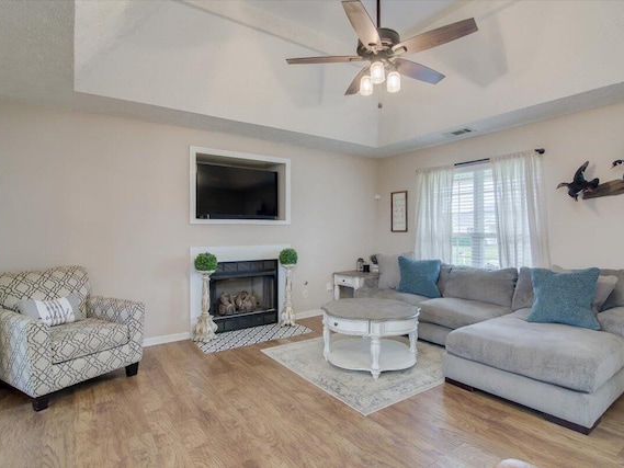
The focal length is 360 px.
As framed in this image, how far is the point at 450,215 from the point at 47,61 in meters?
4.58

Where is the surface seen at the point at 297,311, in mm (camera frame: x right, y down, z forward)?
(-200, 1134, 5243)

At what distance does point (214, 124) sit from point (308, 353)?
280cm

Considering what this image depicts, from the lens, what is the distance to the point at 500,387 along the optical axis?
2.59 m

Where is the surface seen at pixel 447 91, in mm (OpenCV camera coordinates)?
(1624, -1699, 4212)

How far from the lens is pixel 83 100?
11.4 ft

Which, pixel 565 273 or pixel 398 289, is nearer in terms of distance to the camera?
pixel 565 273

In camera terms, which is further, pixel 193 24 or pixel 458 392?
pixel 193 24

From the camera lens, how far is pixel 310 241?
212 inches

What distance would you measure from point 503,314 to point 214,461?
299 cm

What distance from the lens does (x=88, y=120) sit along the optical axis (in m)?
3.81

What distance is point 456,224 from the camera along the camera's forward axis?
489cm

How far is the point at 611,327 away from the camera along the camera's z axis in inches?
107

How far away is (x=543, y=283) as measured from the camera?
10.1 ft

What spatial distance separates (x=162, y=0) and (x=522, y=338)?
13.3 feet

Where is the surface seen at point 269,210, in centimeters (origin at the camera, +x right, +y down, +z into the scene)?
(-59, -32, 501)

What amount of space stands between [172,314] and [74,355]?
147 cm

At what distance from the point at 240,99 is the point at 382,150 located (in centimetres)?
242

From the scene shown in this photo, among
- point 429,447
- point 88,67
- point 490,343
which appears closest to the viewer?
point 429,447

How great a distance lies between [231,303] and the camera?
4.73 meters

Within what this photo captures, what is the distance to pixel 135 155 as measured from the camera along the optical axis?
4.05 m

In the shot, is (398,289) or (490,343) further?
(398,289)

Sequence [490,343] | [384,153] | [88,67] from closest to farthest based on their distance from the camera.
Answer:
[490,343] → [88,67] → [384,153]
